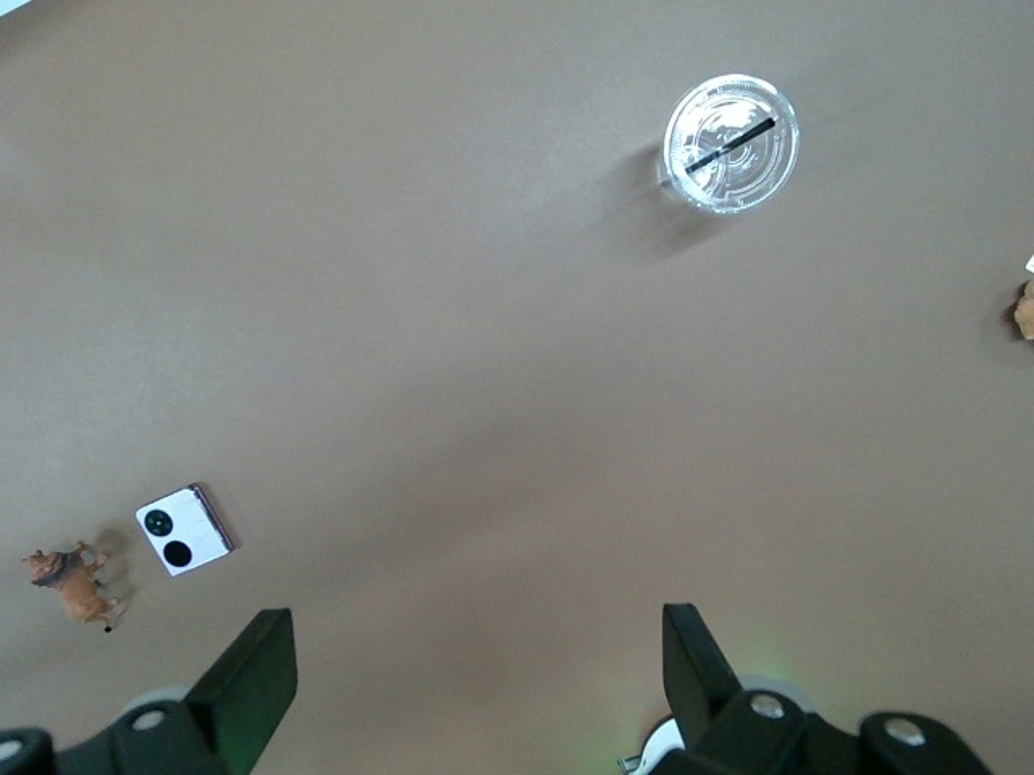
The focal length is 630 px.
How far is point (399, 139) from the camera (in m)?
0.594
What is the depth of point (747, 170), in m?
0.459
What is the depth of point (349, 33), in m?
0.575
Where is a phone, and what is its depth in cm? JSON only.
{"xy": [183, 530], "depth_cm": 67.1}
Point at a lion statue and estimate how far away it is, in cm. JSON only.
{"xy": [70, 583], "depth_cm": 68.0}
